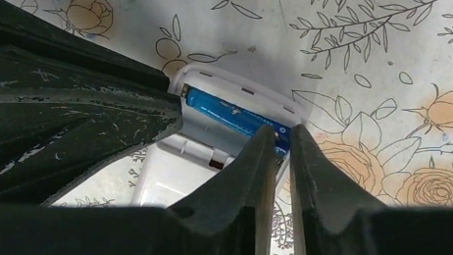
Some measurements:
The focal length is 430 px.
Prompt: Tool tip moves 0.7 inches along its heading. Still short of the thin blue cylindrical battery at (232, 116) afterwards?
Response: No

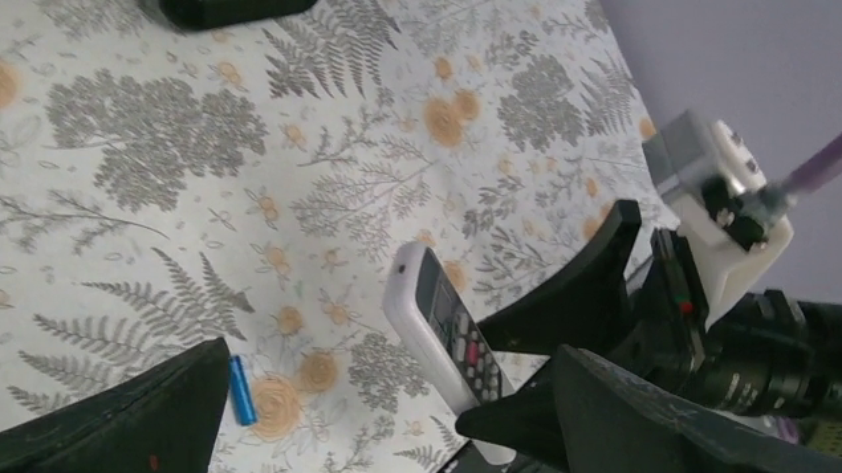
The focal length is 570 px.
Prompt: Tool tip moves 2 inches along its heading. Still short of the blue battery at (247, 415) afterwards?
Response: Yes

